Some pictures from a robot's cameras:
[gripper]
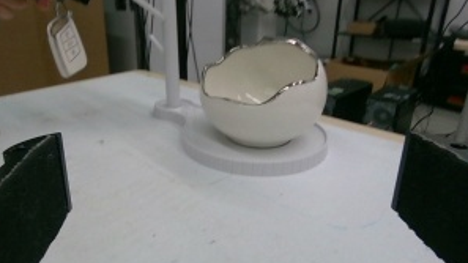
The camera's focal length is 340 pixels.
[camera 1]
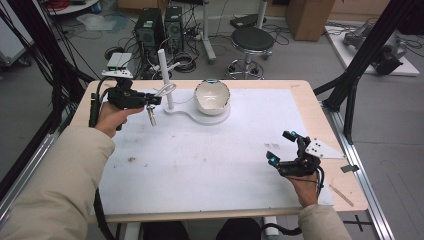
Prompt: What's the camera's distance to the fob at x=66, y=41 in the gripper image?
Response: approximately 38.7 centimeters

